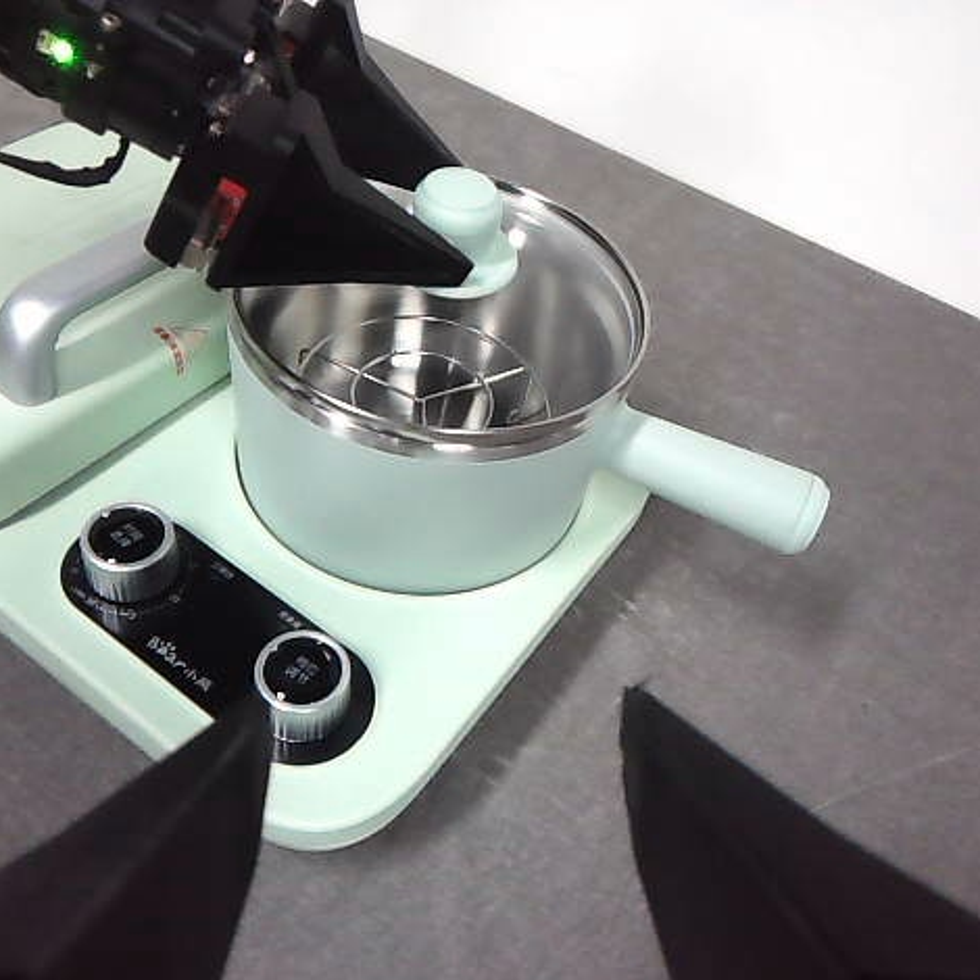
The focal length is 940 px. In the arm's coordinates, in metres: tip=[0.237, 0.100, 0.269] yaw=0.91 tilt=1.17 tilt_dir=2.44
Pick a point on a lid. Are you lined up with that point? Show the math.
Lid: at (561, 263)
Where the gripper would land if it went straight down: below the picture
Offset right in the picture ≈ 0.054 m
Offset up in the picture ≈ 0.268 m
Picture right, in the arm's axes = (cos(yaw), sin(yaw)) = (cos(0.91), sin(0.91)) = (0.614, 0.790)
Picture up, in the arm's axes = (-sin(yaw), cos(yaw)) = (-0.790, 0.614)
Move = offset right · picture right + offset up · picture up = 0.054 · (0.614, 0.790) + 0.268 · (-0.790, 0.614) = (-0.179, 0.207) m
Goal = tip + move = (0.237, 0.100) + (-0.179, 0.207) = (0.058, 0.307) m
Length of the move = √((-0.179)² + 0.207²) = 0.274 m
Lined up (within 0.02 m)? 0.274 ≥ 0.02, so no
